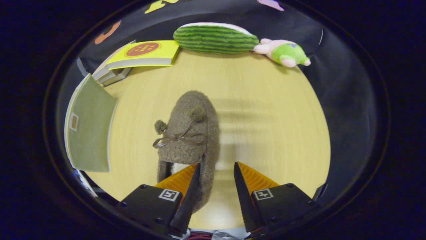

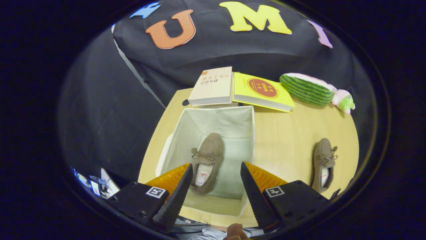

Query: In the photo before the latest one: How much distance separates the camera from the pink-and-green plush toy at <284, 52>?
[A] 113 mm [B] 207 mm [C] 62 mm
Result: [B] 207 mm
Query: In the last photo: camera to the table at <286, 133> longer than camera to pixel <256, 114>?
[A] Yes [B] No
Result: [B] No
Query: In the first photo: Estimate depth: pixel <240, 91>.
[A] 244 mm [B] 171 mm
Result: [A] 244 mm
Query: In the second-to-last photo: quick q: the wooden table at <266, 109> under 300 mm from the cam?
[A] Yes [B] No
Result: [A] Yes
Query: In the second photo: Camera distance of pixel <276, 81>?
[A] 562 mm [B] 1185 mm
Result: [A] 562 mm
